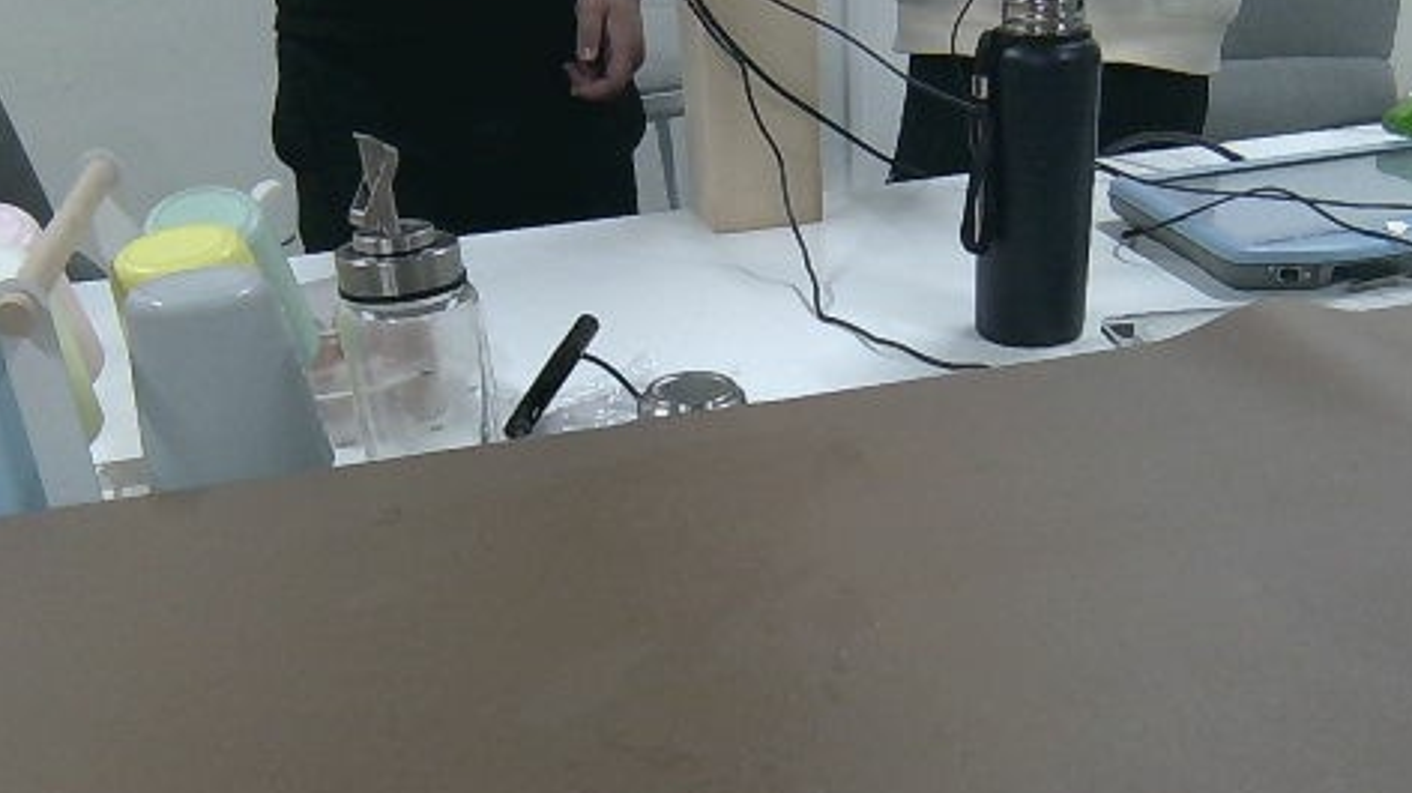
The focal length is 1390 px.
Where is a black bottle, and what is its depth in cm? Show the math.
Position in the image: (1036, 64)
Edge pixels: (973, 147), (1093, 156)
Apparent span = sqrt((1093 - 973)^2 + (156 - 147)^2) = 120 px
Actual span: about 7.1 cm
Depth = focal length * actual span / apparent span = 1390 * 7.1 / 120 = 82.2 cm
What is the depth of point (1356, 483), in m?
0.478
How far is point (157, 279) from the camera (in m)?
0.556
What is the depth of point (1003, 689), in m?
0.380
